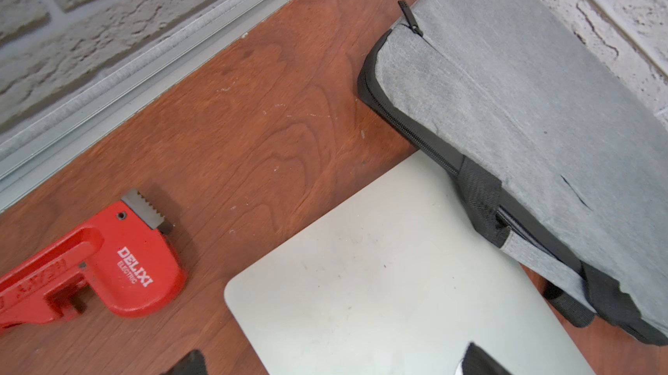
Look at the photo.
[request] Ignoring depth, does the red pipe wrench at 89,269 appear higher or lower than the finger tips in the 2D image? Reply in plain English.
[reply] In the 2D image, the red pipe wrench at 89,269 appears higher than the finger tips.
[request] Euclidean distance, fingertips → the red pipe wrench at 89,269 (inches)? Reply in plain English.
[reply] 5.4 in from the fingertips.
